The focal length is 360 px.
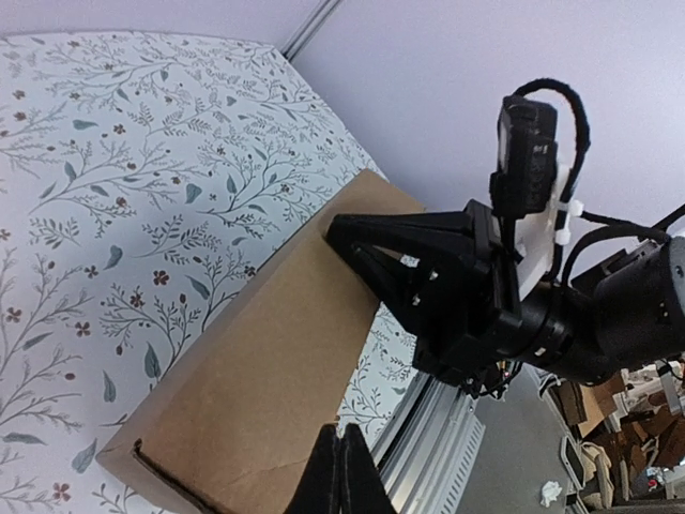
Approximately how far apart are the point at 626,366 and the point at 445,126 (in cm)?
64.8

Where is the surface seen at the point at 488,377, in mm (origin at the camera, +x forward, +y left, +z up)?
(601, -272, -229)

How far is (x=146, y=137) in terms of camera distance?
15.33 inches

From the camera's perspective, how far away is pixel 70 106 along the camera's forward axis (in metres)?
0.331

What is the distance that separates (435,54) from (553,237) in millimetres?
668

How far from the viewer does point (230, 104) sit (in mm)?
538

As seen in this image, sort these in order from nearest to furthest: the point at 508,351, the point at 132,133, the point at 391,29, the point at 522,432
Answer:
the point at 508,351 < the point at 132,133 < the point at 522,432 < the point at 391,29

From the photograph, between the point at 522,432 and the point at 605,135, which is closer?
the point at 605,135

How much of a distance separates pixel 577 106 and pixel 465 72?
604mm

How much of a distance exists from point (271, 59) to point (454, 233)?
2.317ft

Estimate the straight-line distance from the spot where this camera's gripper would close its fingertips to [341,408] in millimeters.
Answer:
308

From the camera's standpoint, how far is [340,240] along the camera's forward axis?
8.04 inches

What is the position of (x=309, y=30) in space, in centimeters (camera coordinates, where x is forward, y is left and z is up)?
(77.1, 7.0, 53.3)

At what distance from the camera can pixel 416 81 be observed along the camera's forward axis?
70.9cm

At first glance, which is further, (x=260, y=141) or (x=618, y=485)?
(x=618, y=485)

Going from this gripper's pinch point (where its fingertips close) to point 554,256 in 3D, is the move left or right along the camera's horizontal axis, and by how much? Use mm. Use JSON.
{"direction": "right", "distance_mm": 102}

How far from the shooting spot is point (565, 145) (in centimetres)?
58.1

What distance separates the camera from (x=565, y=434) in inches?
28.34

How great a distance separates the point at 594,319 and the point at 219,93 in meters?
0.577

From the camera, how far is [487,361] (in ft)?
0.561

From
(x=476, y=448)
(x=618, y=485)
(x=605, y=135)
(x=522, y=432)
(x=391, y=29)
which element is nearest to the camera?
(x=476, y=448)

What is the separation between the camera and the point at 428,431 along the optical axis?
0.441 m

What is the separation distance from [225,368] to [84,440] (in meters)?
0.188

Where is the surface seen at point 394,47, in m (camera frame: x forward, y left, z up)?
(0.705, -0.121, 0.443)

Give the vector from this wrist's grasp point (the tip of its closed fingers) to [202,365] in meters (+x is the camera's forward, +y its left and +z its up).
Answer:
(0.035, 0.052, 0.009)

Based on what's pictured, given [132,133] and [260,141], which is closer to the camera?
[132,133]

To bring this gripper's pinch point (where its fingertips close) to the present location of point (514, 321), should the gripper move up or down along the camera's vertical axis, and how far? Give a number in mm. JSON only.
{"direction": "up", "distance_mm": 21}
